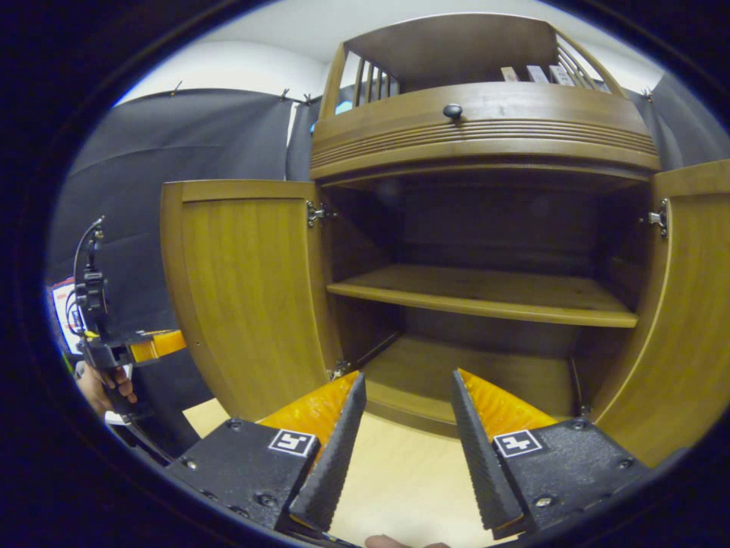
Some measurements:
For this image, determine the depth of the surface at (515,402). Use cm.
From the lens, the surface at (515,402) is about 7.8 centimetres away.
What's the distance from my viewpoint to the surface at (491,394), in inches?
The distance from the camera to the surface at (491,394) is 3.5 inches.
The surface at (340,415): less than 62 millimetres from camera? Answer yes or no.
No.
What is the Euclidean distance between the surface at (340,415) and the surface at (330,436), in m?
The surface at (340,415) and the surface at (330,436) sit about 0.017 metres from each other.
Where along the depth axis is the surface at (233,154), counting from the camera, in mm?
From where the picture was taken, the surface at (233,154) is about 675 millimetres away.
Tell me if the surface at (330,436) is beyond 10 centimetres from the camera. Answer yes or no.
No.
